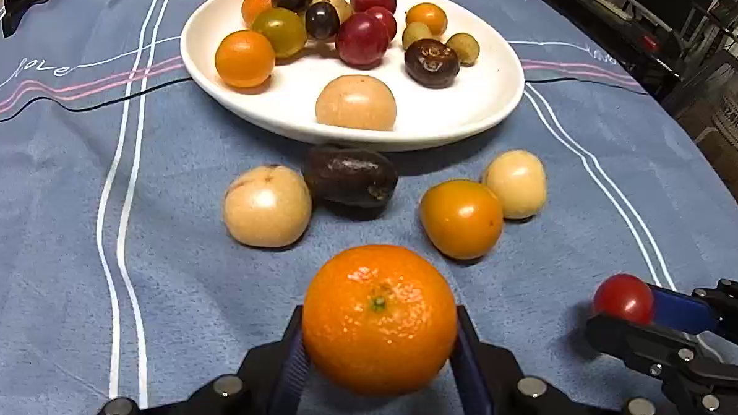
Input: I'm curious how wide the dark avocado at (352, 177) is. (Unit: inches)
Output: About 1.0 in
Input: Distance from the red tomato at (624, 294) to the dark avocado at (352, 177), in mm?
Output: About 132 mm
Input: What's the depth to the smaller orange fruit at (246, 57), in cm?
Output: About 20.8 cm
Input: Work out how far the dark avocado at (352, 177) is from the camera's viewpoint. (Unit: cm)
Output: About 16.6 cm
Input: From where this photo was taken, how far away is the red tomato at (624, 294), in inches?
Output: About 5.5 in
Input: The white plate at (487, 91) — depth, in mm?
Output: About 268 mm
